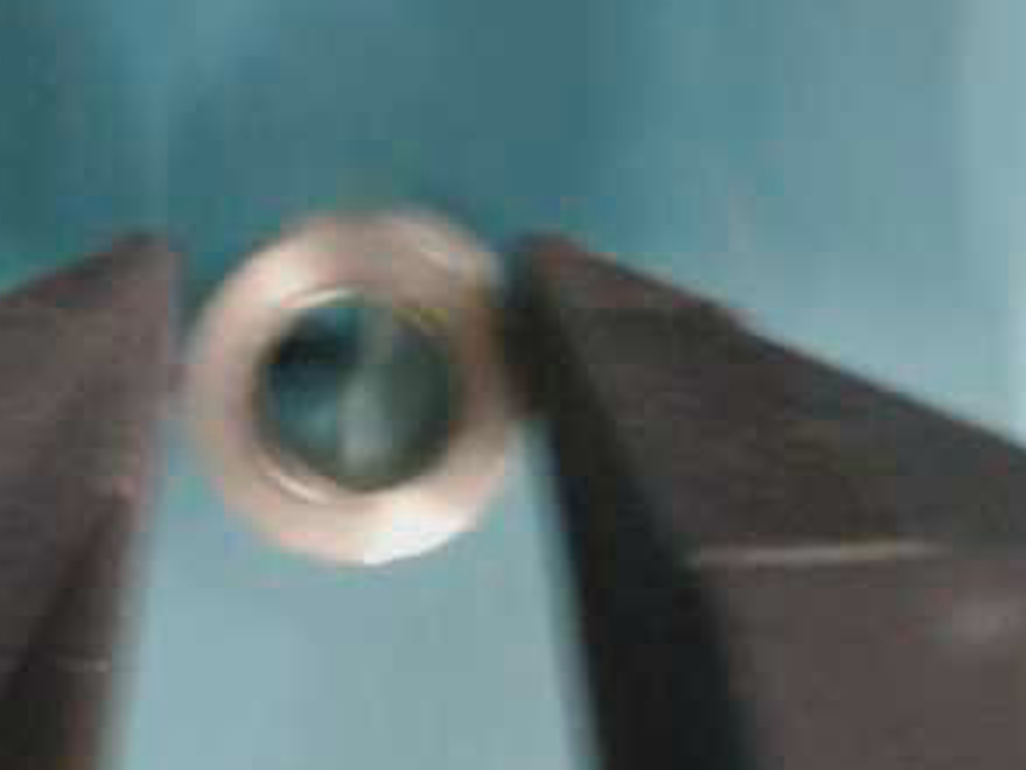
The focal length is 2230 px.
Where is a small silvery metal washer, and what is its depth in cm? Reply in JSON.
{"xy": [421, 274], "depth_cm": 14.2}
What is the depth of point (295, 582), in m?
0.152
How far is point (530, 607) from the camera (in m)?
0.153
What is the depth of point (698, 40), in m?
0.148
